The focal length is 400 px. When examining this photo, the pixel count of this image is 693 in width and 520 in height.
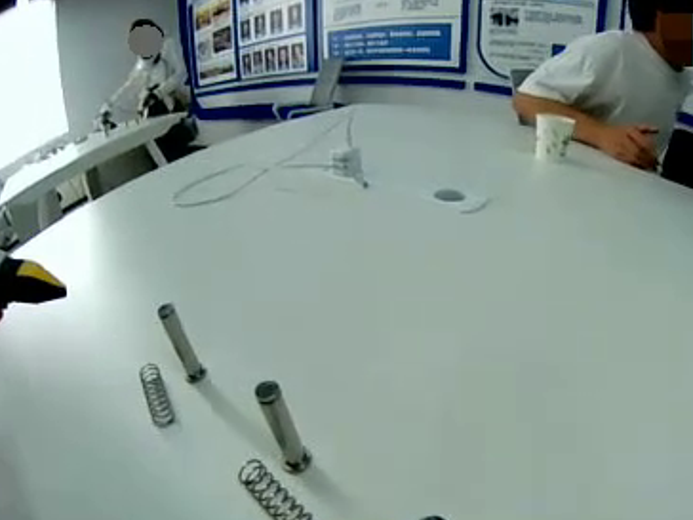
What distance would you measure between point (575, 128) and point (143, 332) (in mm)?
885

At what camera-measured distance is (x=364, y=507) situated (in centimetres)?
16.5

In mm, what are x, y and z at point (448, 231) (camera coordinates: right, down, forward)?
(103, -31, 403)

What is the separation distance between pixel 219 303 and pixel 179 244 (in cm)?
16.2

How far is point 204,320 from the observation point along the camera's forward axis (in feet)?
1.03

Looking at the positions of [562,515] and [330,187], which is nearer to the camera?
[562,515]

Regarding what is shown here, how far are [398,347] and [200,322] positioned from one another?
16.4 cm

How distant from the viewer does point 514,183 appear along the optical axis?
0.53 meters

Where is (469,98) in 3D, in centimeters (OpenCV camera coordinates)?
(65.5, -97.3, 214.3)

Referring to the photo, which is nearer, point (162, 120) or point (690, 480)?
point (690, 480)

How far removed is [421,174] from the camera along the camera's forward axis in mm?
569

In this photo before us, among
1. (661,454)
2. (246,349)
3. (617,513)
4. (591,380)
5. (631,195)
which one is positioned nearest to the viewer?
(617,513)

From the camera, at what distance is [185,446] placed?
0.683ft

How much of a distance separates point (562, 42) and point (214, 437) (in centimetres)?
216.7

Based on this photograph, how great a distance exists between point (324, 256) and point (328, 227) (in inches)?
2.45

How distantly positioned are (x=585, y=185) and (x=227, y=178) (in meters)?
0.57

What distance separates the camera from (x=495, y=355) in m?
0.24

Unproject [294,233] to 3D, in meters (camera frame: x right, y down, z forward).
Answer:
(-0.057, -0.030, 0.433)

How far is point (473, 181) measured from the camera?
533 millimetres

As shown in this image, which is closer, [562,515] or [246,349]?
[562,515]

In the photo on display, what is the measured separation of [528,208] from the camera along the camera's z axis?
0.45 meters

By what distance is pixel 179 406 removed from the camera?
0.24m

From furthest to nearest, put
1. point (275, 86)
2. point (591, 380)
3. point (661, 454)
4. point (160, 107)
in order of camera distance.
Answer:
point (275, 86) → point (160, 107) → point (591, 380) → point (661, 454)
